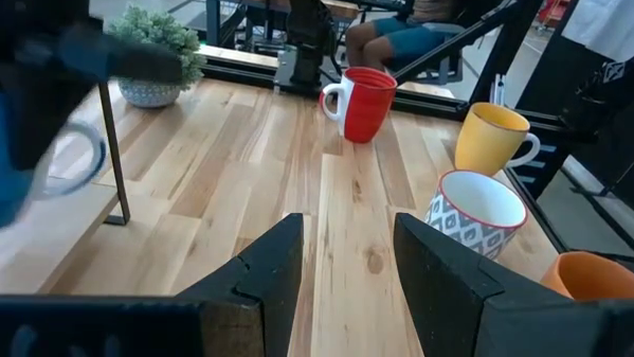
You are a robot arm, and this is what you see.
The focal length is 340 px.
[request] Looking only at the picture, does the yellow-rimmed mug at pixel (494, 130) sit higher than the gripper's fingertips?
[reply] Yes
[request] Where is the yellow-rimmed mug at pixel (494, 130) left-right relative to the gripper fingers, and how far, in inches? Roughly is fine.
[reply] Right: 9 in
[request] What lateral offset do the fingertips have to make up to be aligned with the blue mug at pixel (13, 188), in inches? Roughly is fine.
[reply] Left: 8 in
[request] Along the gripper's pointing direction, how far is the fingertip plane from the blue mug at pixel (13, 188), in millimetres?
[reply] Approximately 105 mm
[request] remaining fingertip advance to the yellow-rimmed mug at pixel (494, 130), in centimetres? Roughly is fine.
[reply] Approximately 38 cm
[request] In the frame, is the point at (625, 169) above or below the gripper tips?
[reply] Above
